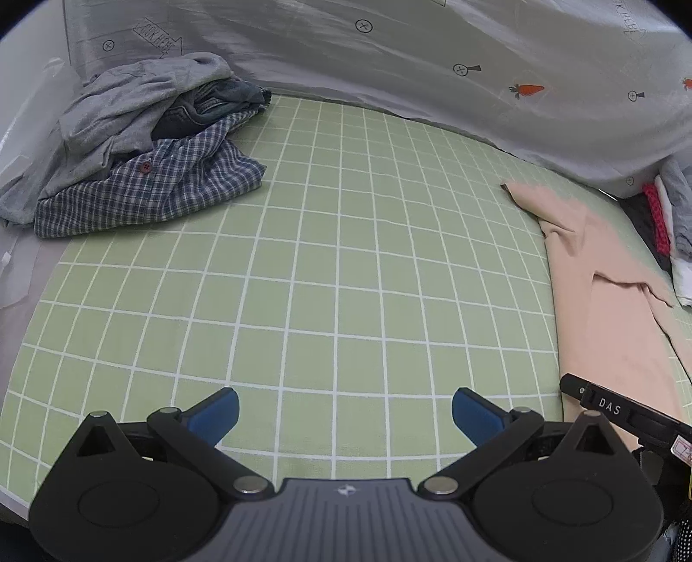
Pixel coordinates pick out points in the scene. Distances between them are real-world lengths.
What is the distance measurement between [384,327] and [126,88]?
38.4 cm

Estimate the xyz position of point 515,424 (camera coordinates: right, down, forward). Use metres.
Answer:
(0.051, 0.032, 0.084)

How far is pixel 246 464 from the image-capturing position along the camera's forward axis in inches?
7.35

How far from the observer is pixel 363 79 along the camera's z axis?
473mm

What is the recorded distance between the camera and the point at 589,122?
44.0 centimetres

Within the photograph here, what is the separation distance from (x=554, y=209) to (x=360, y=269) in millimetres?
332

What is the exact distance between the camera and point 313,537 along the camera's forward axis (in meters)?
0.046

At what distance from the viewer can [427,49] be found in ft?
1.323

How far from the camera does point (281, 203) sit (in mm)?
316

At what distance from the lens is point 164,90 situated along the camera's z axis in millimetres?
231

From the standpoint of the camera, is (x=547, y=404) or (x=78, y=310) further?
(x=547, y=404)

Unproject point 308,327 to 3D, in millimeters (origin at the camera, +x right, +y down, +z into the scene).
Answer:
(-28, 8, 247)

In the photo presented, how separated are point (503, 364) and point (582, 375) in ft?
0.379

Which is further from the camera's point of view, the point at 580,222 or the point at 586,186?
the point at 586,186

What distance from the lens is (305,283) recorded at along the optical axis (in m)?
0.269

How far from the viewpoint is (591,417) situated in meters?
0.076

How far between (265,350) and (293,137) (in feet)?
1.051

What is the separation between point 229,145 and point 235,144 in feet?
0.202

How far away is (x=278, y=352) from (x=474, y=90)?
1.899ft

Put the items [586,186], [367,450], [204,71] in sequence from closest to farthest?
1. [367,450]
2. [204,71]
3. [586,186]

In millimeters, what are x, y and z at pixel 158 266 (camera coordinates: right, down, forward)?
(-163, -44, 249)

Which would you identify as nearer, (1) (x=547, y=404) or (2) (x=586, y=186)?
(1) (x=547, y=404)

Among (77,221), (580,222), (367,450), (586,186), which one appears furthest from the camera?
(586,186)
